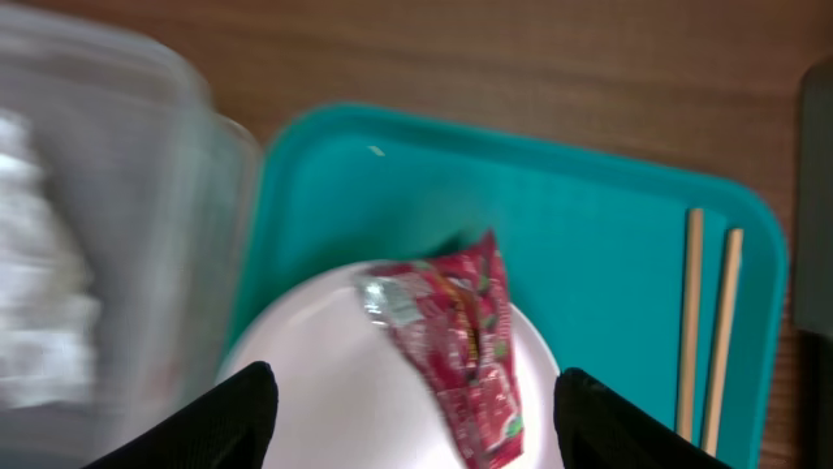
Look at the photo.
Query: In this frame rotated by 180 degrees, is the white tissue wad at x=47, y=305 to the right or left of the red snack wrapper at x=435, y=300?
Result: right
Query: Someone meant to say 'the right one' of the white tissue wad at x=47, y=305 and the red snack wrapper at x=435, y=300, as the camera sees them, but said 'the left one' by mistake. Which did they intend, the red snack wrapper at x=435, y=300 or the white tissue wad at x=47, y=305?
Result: the red snack wrapper
